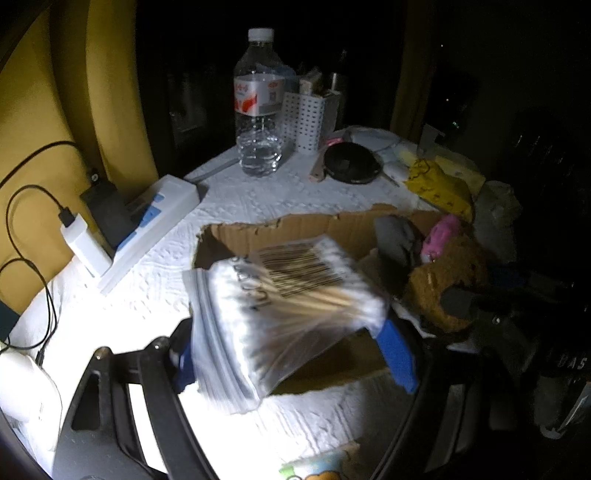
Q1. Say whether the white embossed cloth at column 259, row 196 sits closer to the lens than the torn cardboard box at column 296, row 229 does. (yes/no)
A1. No.

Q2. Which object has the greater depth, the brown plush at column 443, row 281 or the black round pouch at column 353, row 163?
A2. The black round pouch.

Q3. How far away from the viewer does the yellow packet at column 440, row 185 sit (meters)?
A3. 0.299 m.

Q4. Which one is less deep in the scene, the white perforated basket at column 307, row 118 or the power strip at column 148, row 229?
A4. The power strip.

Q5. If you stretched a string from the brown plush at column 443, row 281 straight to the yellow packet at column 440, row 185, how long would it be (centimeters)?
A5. 26.0 cm.

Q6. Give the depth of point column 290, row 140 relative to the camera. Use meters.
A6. 0.400 m.

